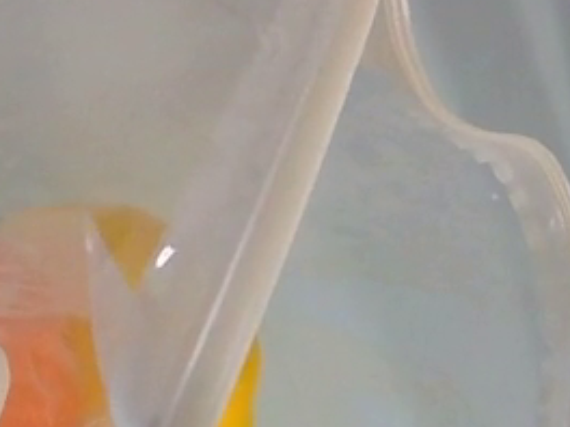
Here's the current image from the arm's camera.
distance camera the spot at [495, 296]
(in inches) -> Around 17.9 in.
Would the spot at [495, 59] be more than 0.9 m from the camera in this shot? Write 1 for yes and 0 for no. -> 0
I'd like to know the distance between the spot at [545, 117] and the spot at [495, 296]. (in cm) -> Somewhere around 9.1 cm.
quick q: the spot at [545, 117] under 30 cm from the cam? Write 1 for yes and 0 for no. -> 0
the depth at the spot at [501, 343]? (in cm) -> Looks like 45.5 cm.
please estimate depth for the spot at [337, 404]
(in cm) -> The camera is 39.9 cm from the spot at [337, 404].
